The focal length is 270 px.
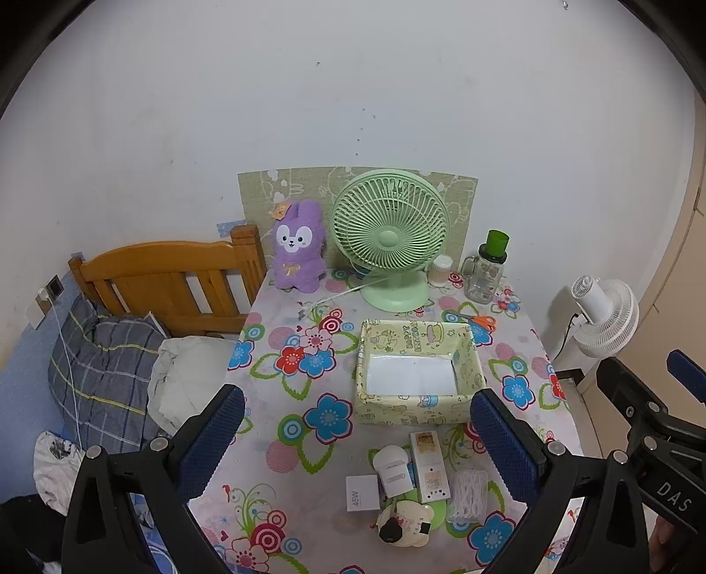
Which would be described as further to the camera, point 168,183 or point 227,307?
point 227,307

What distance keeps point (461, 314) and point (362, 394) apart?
1.229ft

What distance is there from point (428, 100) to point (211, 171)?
0.550 meters

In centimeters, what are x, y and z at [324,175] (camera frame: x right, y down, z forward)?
(-7.6, -31.5, 58.6)

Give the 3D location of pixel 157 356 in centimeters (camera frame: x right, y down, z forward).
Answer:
(-67.3, 16.3, 72.7)

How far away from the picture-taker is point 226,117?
1.528 feet

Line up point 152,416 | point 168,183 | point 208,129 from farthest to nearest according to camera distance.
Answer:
1. point 152,416
2. point 168,183
3. point 208,129

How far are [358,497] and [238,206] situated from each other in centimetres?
69.4

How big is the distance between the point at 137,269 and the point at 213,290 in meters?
0.320

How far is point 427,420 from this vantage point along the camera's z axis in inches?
15.83

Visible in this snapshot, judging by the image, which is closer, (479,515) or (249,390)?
(479,515)

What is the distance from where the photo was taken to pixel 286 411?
1.452 feet

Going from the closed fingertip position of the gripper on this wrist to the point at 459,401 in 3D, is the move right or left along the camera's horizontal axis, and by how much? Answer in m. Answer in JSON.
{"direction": "right", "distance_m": 0.149}

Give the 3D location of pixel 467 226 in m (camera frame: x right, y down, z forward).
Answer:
(0.298, -0.222, 0.665)

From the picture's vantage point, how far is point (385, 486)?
320mm

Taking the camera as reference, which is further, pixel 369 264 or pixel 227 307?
pixel 227 307

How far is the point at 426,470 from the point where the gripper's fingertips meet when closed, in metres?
0.313

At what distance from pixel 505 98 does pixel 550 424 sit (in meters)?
0.719

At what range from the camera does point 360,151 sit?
546 millimetres

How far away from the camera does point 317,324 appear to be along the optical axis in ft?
1.968

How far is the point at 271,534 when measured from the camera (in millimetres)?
280

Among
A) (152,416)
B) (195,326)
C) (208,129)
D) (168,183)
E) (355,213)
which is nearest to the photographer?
(355,213)

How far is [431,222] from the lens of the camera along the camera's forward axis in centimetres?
43.2

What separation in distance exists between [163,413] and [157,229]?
547 mm

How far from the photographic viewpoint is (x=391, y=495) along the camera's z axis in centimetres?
31.5

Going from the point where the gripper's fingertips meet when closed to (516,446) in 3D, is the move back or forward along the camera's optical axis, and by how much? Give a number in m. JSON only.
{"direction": "back", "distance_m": 0.063}

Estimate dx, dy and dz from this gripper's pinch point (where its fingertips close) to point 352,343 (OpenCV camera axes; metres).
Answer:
(-0.007, 0.037, 0.429)
